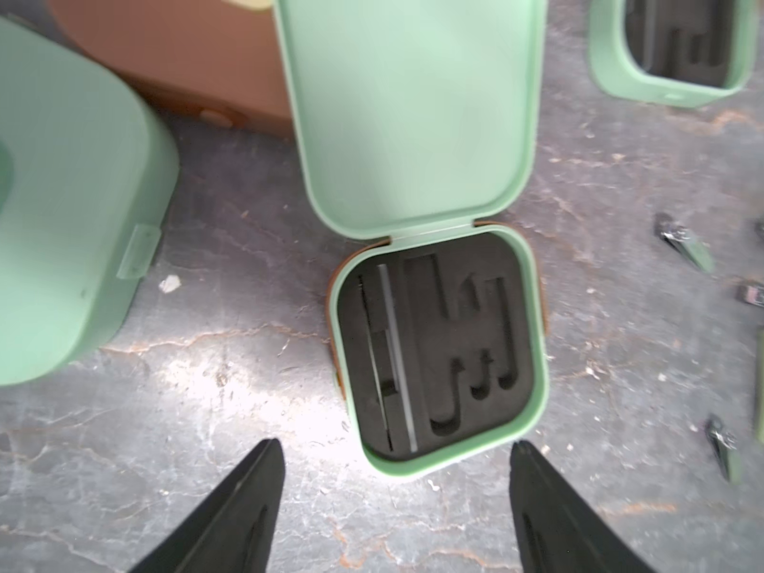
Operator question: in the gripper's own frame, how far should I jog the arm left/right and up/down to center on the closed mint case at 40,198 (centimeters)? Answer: To center the closed mint case at 40,198 on the tool axis, the gripper moves 11.4 centimeters to the left and 6.3 centimeters up.
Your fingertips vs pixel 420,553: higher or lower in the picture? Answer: The fingertips are higher in the picture.
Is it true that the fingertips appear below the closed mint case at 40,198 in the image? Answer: Yes.
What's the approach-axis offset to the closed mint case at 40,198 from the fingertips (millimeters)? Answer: Measured along the approach axis, the fingertips are short of the closed mint case at 40,198 by 41 millimeters.
